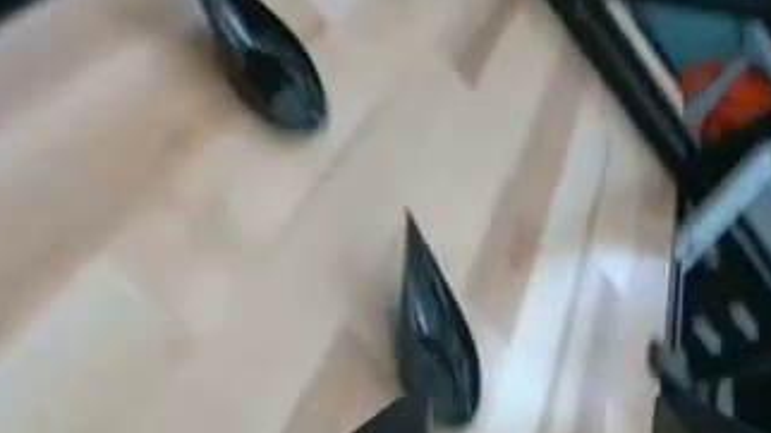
How far do you reckon the glossy black teardrop-shaped mini plate at pixel (262,53) is from the wavy-edged black dish at pixel (436,362)? Roughly is fine.

16 centimetres

Let me know the length of the wavy-edged black dish at pixel (436,362). Roughly is fine.

10 centimetres

How far does the wavy-edged black dish at pixel (436,362) lie from the point of view of this shot? Roughly is fine.

35 centimetres

